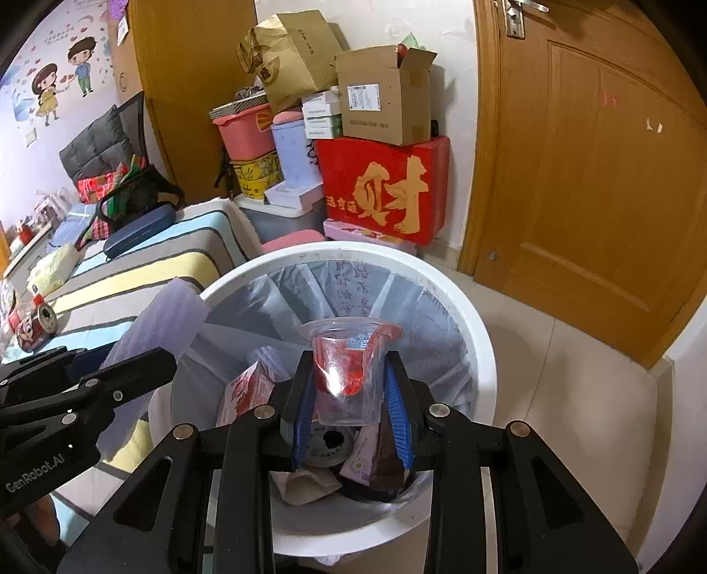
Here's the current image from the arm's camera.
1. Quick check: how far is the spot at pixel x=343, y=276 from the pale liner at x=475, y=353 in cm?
~14.4 centimetres
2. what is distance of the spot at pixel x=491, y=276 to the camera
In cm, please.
~83.0 centimetres
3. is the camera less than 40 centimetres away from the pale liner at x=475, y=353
Yes
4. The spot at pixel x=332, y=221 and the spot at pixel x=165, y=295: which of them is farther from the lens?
The spot at pixel x=332, y=221
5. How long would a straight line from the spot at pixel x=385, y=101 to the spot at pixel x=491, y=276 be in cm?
~64.0 centimetres
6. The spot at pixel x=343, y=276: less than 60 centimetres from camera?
Yes
